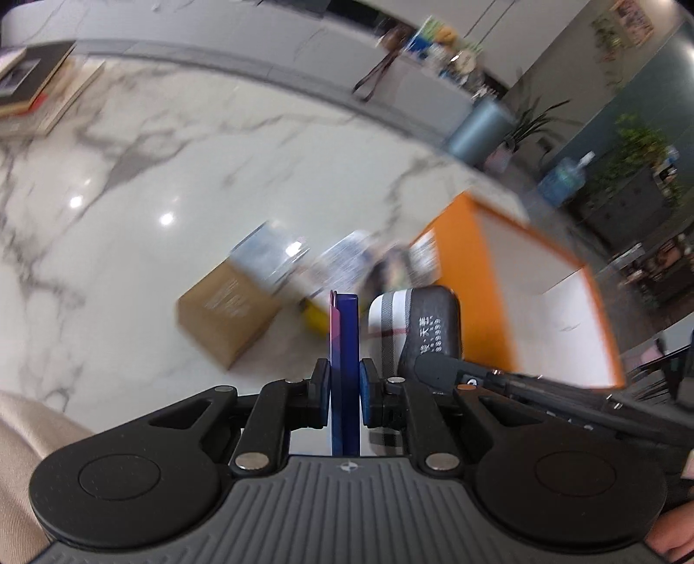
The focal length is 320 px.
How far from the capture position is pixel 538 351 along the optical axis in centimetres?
44.7

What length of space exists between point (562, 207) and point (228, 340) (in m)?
3.142

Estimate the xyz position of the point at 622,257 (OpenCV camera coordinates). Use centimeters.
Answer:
(321.4, -39.2, 276.7)

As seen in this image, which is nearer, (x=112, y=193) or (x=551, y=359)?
(x=112, y=193)

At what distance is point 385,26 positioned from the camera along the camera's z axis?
4.700ft

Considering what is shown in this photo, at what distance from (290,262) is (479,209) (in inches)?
8.76

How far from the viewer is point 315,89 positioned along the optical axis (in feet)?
4.610

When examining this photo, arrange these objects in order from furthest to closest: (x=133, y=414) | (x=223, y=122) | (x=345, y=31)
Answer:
1. (x=345, y=31)
2. (x=223, y=122)
3. (x=133, y=414)

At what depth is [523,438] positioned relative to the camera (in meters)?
0.061

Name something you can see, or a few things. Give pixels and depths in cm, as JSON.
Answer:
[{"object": "thin blue box", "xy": [345, 343], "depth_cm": 15.3}, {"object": "grey bin", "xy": [477, 130], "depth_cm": 156.2}, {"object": "marble table", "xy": [174, 174], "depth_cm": 30.9}, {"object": "brown box", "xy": [226, 313], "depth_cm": 22.1}]

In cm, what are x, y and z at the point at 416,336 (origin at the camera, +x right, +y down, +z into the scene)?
(3.9, 2.6, 18.2)

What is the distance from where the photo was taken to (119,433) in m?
0.057

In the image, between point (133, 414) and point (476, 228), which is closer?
point (133, 414)

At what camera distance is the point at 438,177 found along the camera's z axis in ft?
1.848

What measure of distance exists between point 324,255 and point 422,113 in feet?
5.701

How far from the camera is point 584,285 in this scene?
1.420ft

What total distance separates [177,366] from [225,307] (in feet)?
0.219

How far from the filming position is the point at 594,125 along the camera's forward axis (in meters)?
1.781
